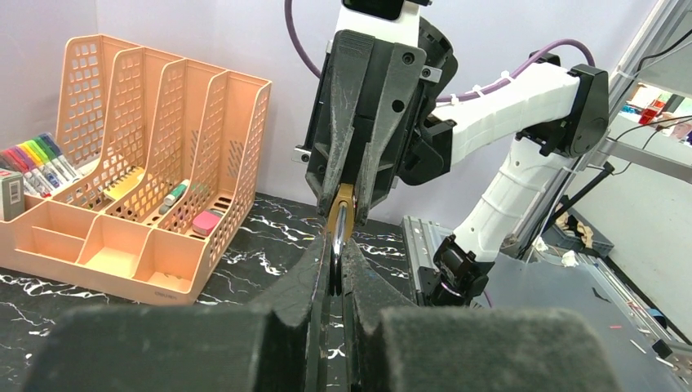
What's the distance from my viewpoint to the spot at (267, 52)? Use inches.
28.2 inches
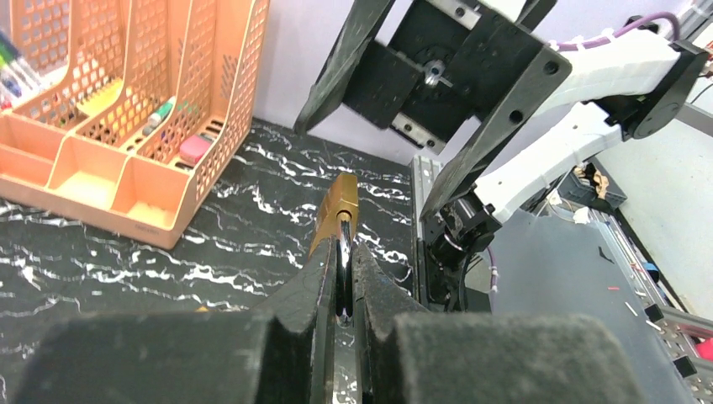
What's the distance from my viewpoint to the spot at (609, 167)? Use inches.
110.0 inches
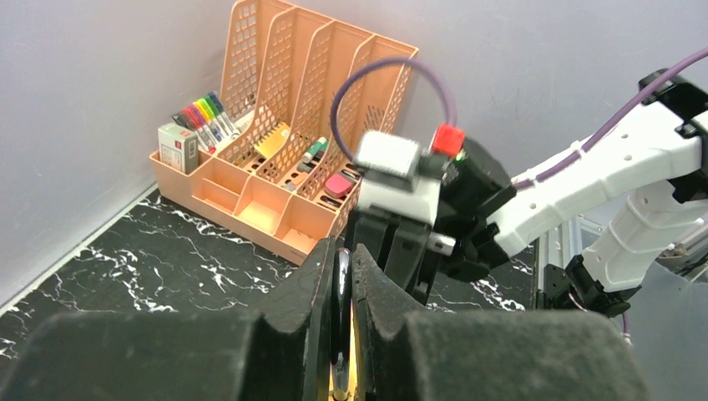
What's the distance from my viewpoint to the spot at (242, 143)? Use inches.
27.5 inches
